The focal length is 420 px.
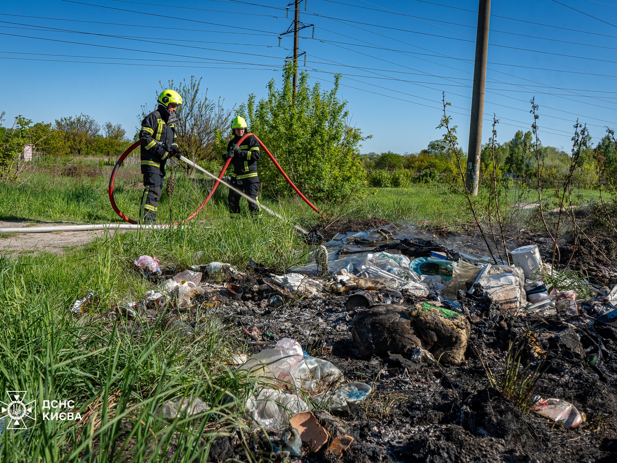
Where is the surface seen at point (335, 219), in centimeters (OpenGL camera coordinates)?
(47, 20, -731)

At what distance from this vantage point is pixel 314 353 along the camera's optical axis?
282 centimetres

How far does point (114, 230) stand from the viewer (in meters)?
6.77

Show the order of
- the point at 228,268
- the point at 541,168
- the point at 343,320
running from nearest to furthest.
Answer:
the point at 343,320 → the point at 228,268 → the point at 541,168

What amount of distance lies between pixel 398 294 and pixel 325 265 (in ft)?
3.42

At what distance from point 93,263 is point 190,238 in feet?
4.70

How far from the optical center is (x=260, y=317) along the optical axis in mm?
3483

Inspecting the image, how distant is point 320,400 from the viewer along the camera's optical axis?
6.93ft

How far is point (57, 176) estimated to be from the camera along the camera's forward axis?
11336 millimetres

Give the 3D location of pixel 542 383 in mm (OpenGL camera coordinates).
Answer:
(1337, -869, -2379)

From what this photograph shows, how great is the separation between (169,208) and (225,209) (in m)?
1.94

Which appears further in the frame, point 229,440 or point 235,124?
point 235,124

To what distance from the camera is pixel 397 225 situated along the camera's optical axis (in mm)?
7678

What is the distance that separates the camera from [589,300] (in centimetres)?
399

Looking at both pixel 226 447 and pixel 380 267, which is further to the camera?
pixel 380 267

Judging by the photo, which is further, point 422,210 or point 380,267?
point 422,210

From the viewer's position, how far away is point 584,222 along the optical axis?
7519 millimetres

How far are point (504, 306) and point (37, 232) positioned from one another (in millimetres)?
6552

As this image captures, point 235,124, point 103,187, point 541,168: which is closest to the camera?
point 541,168

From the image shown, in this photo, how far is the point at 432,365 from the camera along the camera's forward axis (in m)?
2.57

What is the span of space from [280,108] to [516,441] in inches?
414

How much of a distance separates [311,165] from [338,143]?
1034 mm

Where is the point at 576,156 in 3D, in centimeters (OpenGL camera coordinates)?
(270, 75, -419)
